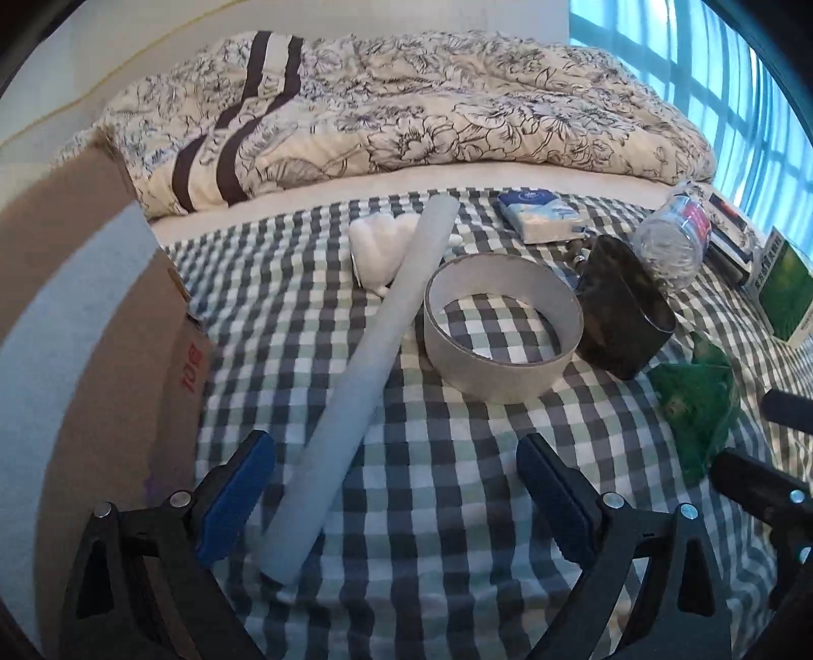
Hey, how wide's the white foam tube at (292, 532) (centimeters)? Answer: 2.0
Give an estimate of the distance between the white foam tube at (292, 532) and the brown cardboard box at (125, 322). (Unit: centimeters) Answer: 10.3
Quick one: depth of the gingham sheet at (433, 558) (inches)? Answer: 3.6
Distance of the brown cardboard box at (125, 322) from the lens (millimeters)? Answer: 88
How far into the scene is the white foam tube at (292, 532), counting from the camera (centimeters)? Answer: 9.8
